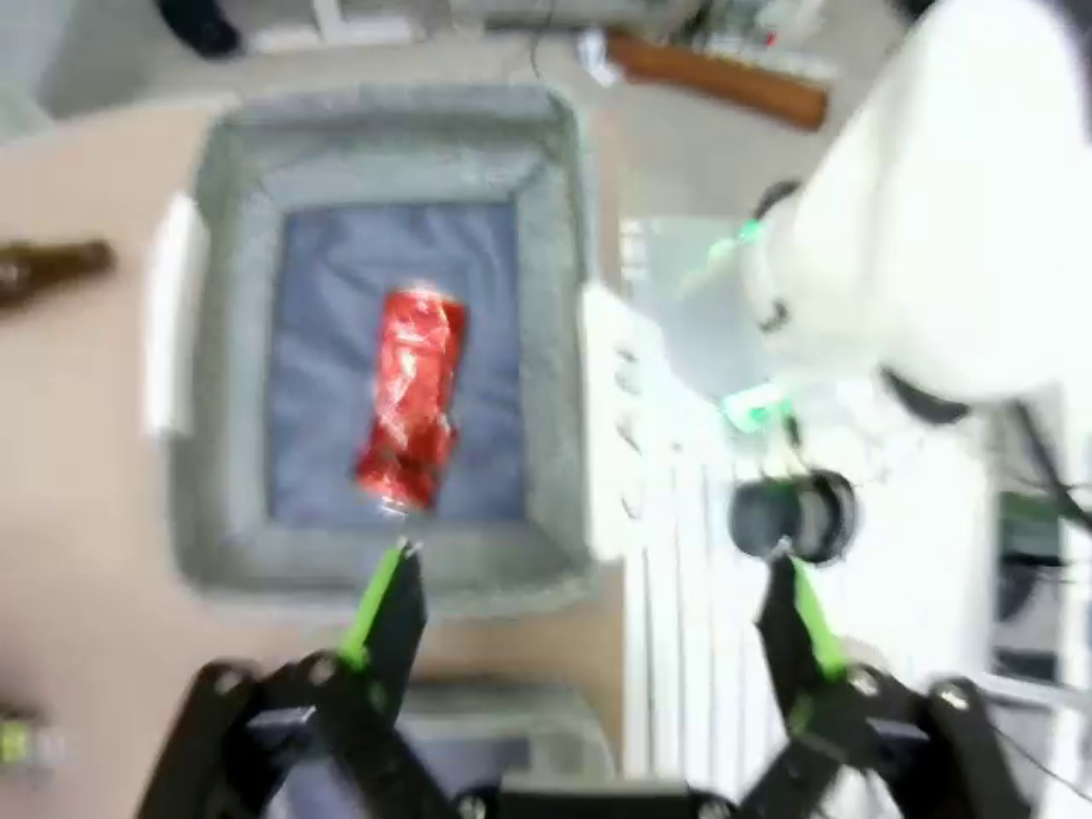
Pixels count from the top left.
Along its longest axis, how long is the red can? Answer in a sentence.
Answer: Measured along its longest side, the red can is about 12.5 centimetres.
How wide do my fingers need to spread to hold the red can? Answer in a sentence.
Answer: A gripper closing on the red can needs an opening of about 4.2 centimetres.
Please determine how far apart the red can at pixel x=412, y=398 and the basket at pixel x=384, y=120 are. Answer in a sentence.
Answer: A straight line from the red can to the basket would be 16.8 centimetres long.
